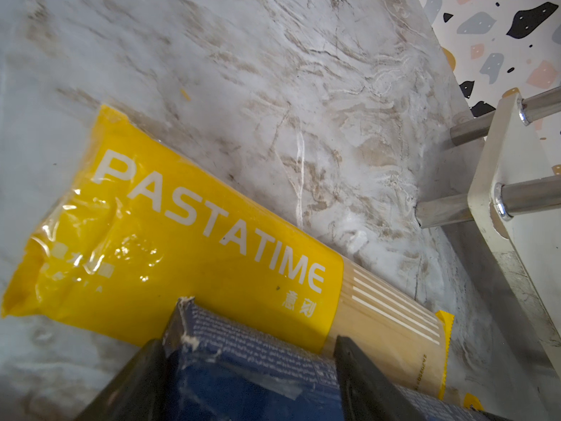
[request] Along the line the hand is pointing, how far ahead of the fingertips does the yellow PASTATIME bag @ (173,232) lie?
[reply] approximately 3.6 centimetres
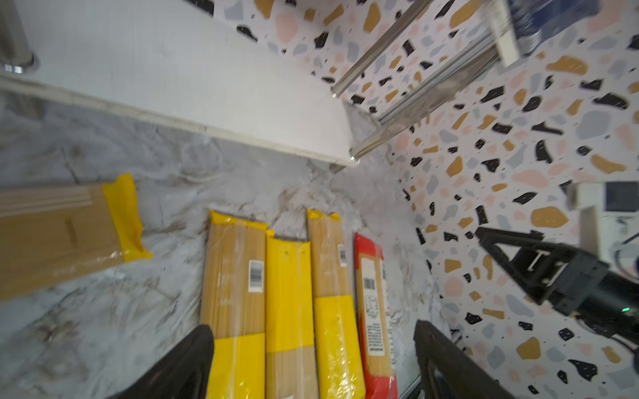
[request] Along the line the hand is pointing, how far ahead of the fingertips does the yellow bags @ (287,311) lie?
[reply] approximately 15.3 centimetres
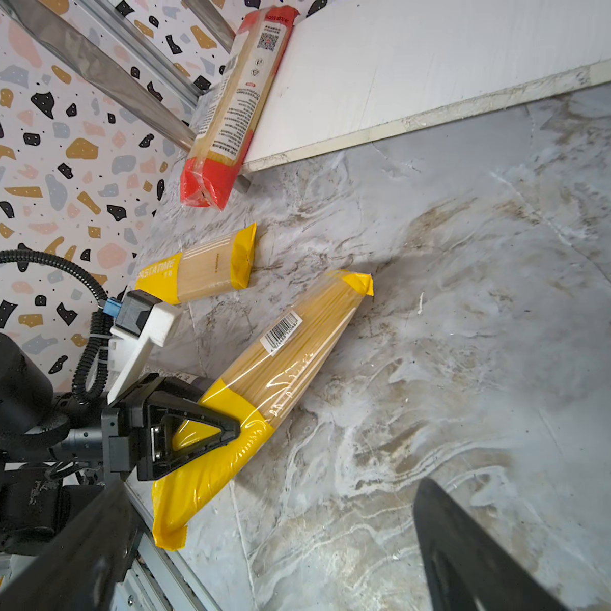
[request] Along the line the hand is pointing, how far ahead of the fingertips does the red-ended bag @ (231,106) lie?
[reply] approximately 42.5 centimetres
